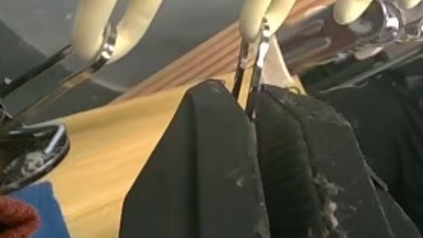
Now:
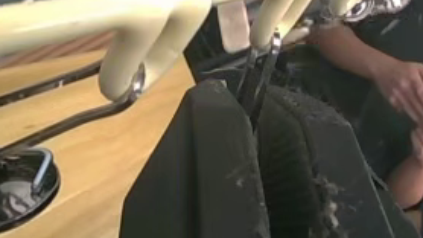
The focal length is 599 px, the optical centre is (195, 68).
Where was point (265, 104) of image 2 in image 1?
on the gripper
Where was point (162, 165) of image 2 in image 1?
on the gripper
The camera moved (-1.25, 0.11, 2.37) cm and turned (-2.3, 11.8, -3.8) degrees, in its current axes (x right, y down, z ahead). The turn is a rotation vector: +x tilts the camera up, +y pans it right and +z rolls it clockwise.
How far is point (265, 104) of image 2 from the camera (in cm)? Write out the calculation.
Match in image 1: it moves with the camera, so can't triangulate
Depth by eye ~ 8.7 cm
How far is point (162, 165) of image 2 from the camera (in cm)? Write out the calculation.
Match in image 1: it moves with the camera, so can't triangulate
Depth by eye ~ 7.4 cm
